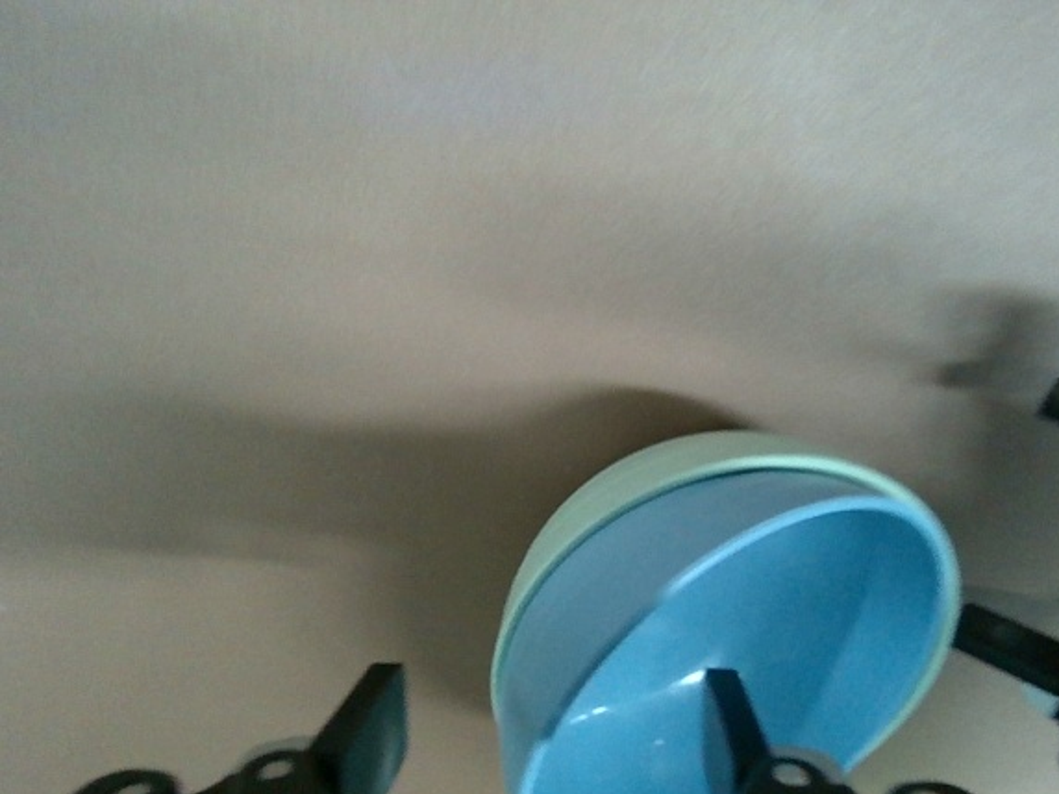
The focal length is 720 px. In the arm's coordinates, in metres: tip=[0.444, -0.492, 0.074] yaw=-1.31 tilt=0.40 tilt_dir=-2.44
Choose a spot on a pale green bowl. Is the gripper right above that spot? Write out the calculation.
Pale green bowl: pixel (611, 509)
Spot straight below the gripper: (523, 544)
Gap right in the picture ≈ 0.019 m
Gap up in the picture ≈ 0.040 m
Picture right, in the arm's axes = (cos(yaw), sin(yaw)) = (cos(-1.31), sin(-1.31)) = (0.258, -0.966)
Picture up, in the arm's axes = (-sin(yaw), cos(yaw)) = (0.966, 0.258)
Move = gap right × picture right + gap up × picture up = 0.019 × (0.258, -0.966) + 0.040 × (0.966, 0.258) = (0.044, -0.008) m
Goal = tip + move = (0.444, -0.492) + (0.044, -0.008) = (0.488, -0.500) m
Length of the move = √(0.044² + (-0.008)²) = 0.045 m
Lined up (within 0.02 m)? 0.045 ≥ 0.02, so no
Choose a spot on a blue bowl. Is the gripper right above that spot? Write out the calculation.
Blue bowl: pixel (813, 611)
Spot straight below the gripper: (523, 544)
Gap right in the picture ≈ 0.088 m
Gap up in the picture ≈ -0.018 m
Picture right, in the arm's axes = (cos(yaw), sin(yaw)) = (cos(-1.31), sin(-1.31)) = (0.258, -0.966)
Picture up, in the arm's axes = (-sin(yaw), cos(yaw)) = (0.966, 0.258)
Move = gap right × picture right + gap up × picture up = 0.088 × (0.258, -0.966) + (-0.018) × (0.966, 0.258) = (0.005, -0.090) m
Goal = tip + move = (0.444, -0.492) + (0.005, -0.090) = (0.449, -0.582) m
Length of the move = √(0.005² + (-0.090)²) = 0.090 m
Lined up (within 0.02 m)? 0.090 ≥ 0.02, so no
